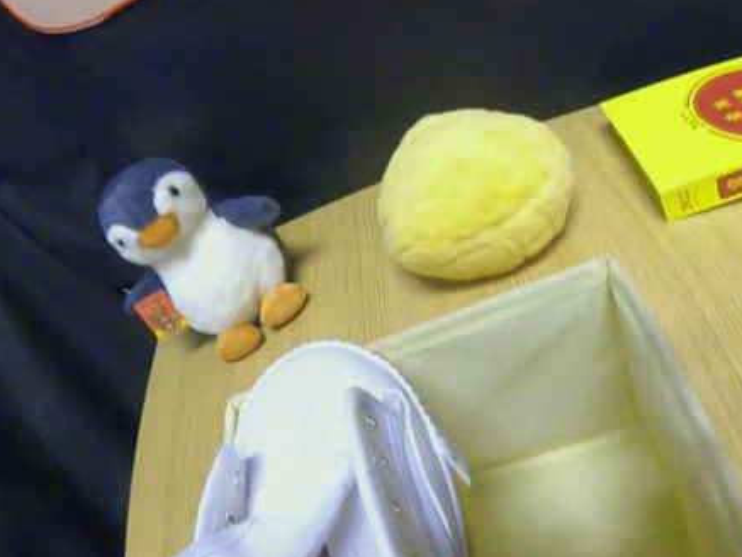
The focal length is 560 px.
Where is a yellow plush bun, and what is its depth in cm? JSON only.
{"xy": [477, 175], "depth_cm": 38.6}
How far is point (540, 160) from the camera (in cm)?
39.6
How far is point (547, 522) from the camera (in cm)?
31.5
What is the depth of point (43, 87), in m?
0.537
